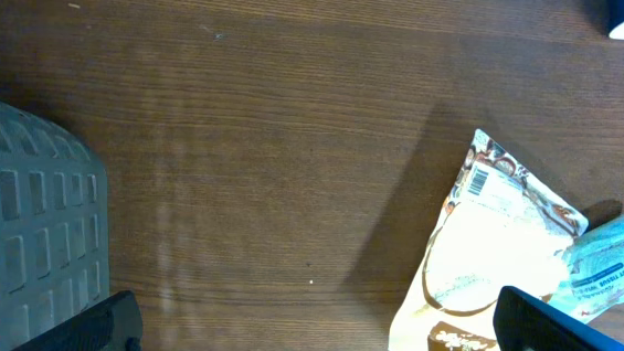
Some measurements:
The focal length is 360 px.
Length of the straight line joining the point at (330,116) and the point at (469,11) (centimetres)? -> 17.1 cm
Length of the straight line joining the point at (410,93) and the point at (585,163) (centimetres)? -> 19.3 cm
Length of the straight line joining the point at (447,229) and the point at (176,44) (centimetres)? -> 29.5 cm
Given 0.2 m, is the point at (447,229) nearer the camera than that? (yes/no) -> no
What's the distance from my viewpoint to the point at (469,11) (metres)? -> 0.344 m
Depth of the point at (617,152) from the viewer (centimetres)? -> 35.1 cm
